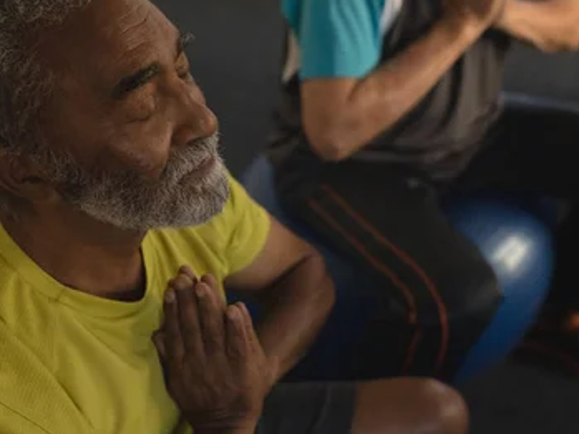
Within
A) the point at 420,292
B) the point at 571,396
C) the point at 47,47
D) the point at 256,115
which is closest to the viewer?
the point at 47,47

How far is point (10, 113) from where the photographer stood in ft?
3.05

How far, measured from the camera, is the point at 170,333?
1050mm

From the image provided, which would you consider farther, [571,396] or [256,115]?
[256,115]

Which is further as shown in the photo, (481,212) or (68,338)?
(481,212)

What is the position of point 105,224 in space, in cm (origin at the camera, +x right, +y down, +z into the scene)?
(-22, 1, 105)

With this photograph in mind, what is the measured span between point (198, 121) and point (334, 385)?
54cm

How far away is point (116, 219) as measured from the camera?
1001 mm

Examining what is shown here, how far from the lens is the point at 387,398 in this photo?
1350 mm

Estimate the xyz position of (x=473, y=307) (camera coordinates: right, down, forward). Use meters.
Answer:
(0.31, 0.15, 1.52)

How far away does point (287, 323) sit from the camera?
4.33 ft

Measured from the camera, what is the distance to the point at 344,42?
1.46 meters

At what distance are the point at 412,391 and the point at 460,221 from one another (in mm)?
431

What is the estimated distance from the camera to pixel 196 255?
48.3 inches

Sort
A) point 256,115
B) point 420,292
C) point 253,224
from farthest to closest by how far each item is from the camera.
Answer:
1. point 256,115
2. point 420,292
3. point 253,224

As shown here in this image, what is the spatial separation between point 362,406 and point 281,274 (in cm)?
23

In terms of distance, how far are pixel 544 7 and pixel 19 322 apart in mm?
1319

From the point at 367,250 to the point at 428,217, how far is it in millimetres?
140

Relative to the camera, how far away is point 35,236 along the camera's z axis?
1.03 meters

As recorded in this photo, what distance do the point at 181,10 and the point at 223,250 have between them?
8.11ft

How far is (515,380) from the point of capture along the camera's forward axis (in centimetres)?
197

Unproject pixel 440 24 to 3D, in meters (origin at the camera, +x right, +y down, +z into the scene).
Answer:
(0.27, -0.35, 1.60)

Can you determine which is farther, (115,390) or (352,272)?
(352,272)
